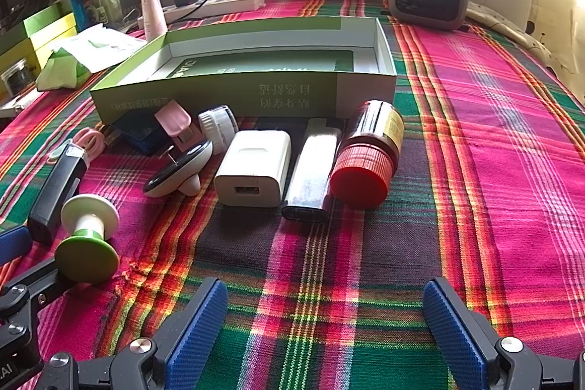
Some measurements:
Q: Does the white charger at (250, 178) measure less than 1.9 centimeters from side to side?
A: no
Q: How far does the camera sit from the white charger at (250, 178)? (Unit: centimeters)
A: I'd say 14.1 centimeters.
